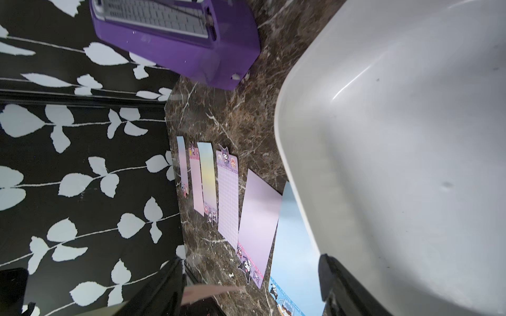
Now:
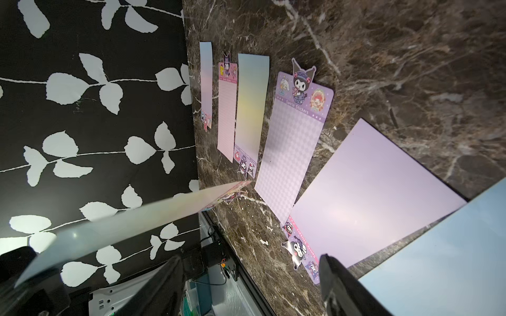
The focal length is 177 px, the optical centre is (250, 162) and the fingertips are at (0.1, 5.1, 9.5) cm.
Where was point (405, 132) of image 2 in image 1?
[261, 171]
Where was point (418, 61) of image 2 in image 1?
[256, 141]
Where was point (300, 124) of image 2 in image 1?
[230, 177]
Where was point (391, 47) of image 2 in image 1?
[248, 136]
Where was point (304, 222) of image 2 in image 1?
[245, 242]
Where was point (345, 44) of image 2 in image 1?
[236, 136]
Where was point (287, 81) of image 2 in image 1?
[220, 155]
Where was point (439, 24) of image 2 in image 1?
[256, 128]
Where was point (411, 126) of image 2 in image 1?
[262, 168]
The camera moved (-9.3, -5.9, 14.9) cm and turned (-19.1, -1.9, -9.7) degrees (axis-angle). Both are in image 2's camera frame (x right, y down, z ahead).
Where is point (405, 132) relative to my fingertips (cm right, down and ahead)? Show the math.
Same point in image 1: (261, 171)
Lens distortion: small
With the camera's turn undone = (261, 171) rotated by (19.1, 1.9, 9.7) degrees = (271, 113)
Disparity in x = 271 - 405 = -134 px
Pixels from centre = 271 - 250 = 21 px
Depth = (focal length × move right - pixels from centre × move ahead) / disparity = (177 × (-9.3) - 21 × 14.9) / (-134) = (-1646.1 - 312.9) / (-134) = -1959 / (-134) = 14.6 cm
Right of the camera ≈ 12.8 cm
Down from the camera ≈ -2.3 cm
Offset = (right, down, depth) - fingertips = (12.8, -2.3, 14.6) - (0.1, 5.1, 9.5) = (12.7, -7.4, 5.1) cm
Would the fingertips close on that exact spot? no
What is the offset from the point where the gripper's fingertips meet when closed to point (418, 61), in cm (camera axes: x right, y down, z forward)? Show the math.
Same point in image 1: (256, 141)
Lens distortion: small
With the camera's turn undone = (256, 141) rotated by (19.1, 1.9, 9.7) degrees = (272, 78)
Disparity in x = 272 - 418 = -146 px
Pixels from centre = 272 - 250 = 22 px
Depth = (focal length × move right - pixels from centre × move ahead) / disparity = (177 × (-9.3) - 22 × 14.9) / (-146) = (-1646.1 - 327.8) / (-146) = -1973.9 / (-146) = 13.5 cm
Right of the camera ≈ 12.8 cm
Down from the camera ≈ -7.1 cm
Offset = (right, down, depth) - fingertips = (12.8, -7.1, 13.5) - (0.1, 5.1, 9.5) = (12.7, -12.2, 4.0) cm
Would the fingertips close on that exact spot? no
